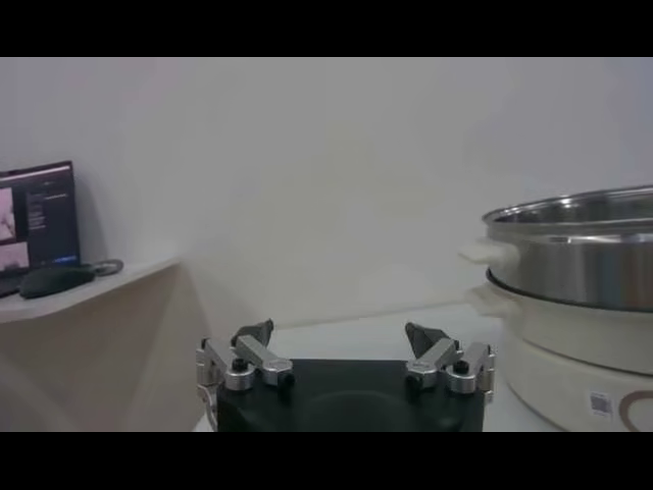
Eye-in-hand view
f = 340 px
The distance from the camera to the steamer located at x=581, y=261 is 10.9 in.
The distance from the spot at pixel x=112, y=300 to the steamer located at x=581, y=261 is 36.9 in.
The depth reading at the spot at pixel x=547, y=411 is 13.7 in.
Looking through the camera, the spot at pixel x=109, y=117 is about 30.1 in away.
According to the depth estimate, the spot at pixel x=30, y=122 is 30.8 in from the camera.
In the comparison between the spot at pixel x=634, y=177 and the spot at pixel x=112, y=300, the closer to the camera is the spot at pixel x=634, y=177.
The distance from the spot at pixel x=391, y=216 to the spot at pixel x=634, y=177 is 19.3 in.
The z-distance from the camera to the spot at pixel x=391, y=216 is 29.0 in.
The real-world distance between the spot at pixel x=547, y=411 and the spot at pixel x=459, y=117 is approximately 22.1 in.
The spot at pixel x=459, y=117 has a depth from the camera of 27.3 in.
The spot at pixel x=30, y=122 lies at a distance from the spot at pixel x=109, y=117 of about 7.9 in.
